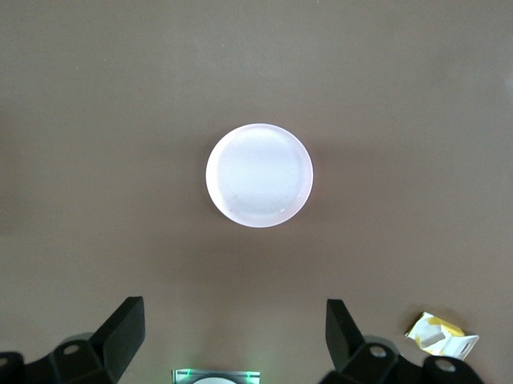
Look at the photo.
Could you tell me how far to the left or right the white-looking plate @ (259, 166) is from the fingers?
right 0.016 meters
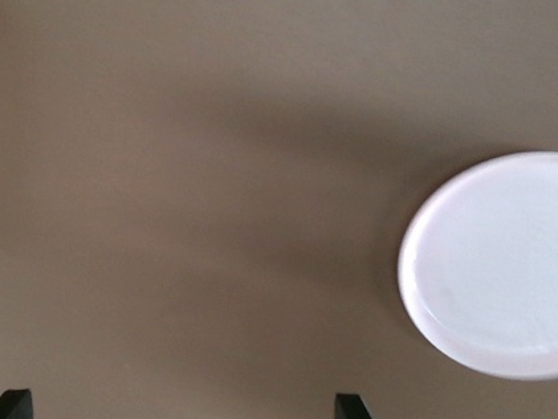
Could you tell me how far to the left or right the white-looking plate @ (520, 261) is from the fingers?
right 0.246 meters
